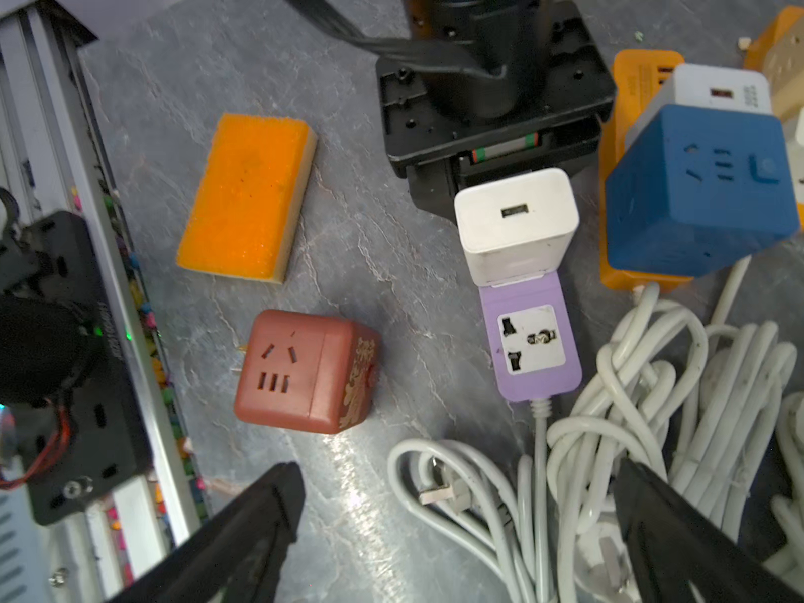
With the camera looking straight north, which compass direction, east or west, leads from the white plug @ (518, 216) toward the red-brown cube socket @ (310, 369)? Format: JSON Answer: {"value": "west"}
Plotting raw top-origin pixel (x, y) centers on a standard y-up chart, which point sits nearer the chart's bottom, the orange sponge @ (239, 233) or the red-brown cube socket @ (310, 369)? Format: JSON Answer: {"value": "the orange sponge"}
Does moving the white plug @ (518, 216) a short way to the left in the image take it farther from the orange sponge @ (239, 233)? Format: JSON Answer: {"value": "no"}
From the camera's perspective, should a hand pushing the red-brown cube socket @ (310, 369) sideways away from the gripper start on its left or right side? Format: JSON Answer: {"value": "right"}
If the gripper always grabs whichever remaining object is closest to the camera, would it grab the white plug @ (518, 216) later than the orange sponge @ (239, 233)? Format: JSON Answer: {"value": "no"}
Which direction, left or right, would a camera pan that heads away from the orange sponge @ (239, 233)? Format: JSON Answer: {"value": "right"}
